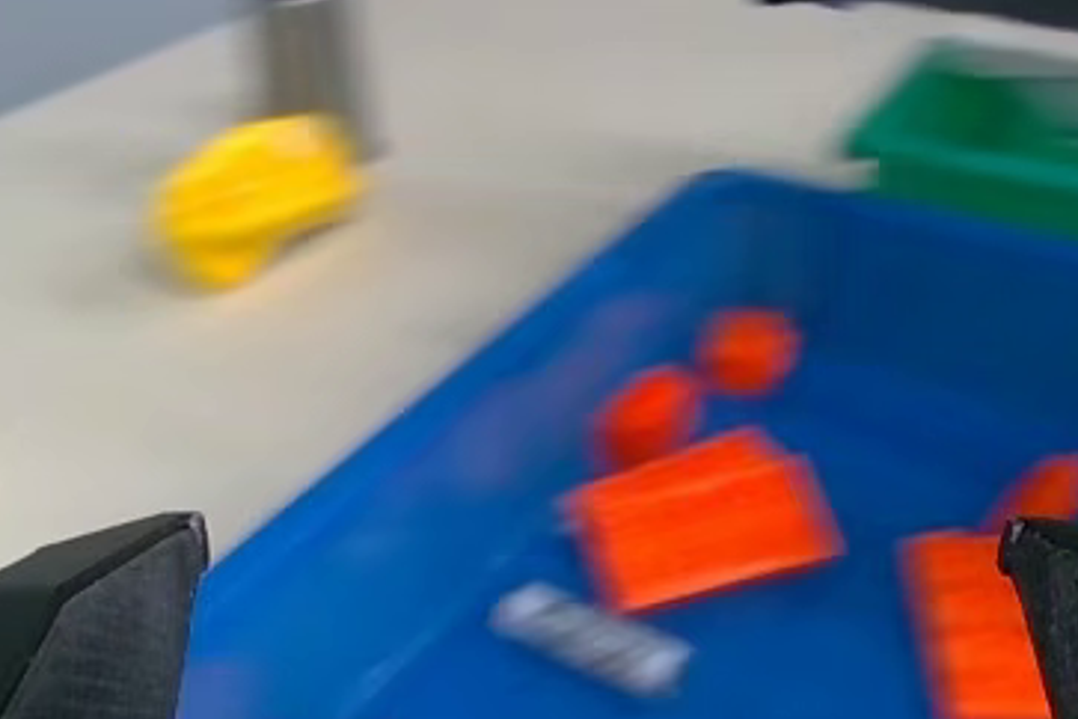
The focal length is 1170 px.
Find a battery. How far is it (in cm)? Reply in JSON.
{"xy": [613, 652], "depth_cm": 27.8}
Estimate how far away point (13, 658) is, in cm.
6.9
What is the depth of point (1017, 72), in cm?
43.9
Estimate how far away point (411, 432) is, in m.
0.276
